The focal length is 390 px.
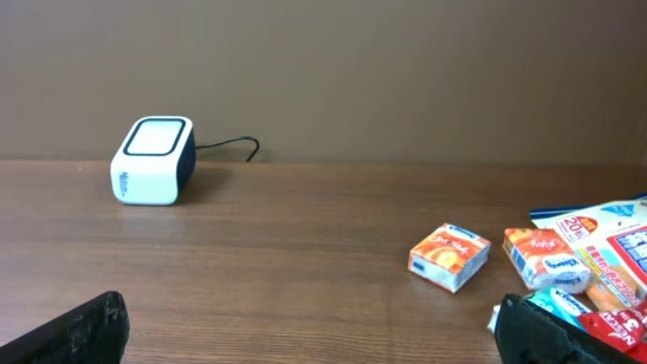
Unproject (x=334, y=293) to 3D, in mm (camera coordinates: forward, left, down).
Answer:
(368, -10, 106)

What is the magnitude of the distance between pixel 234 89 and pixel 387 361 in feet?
1.47

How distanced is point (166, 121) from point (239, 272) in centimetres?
28.2

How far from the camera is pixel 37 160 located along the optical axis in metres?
0.65

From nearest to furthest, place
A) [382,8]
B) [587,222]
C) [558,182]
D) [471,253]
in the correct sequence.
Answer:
[471,253]
[587,222]
[382,8]
[558,182]

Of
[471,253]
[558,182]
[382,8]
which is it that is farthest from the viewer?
[558,182]

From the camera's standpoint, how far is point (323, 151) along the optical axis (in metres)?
0.64

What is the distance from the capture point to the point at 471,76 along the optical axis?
0.58 metres

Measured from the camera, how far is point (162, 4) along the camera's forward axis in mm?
539

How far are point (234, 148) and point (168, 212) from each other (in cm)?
18.1

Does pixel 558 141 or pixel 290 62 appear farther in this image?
pixel 558 141

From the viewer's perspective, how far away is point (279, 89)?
0.59 metres

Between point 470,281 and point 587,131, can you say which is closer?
point 470,281

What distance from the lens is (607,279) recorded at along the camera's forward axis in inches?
14.17

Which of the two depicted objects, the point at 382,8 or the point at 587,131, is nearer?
the point at 382,8

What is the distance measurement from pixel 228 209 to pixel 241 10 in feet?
0.94

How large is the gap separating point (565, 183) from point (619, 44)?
214 mm

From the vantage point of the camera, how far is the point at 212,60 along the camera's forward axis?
57.5 centimetres

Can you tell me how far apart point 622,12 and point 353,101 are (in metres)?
0.40

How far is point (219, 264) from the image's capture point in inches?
15.85

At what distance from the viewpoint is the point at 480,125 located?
2.015 feet

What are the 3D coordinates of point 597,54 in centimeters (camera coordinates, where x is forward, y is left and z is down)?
(56.4, -40.2, -18.7)

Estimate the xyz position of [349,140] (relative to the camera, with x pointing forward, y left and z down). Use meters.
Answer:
(0.628, -0.042, -0.069)
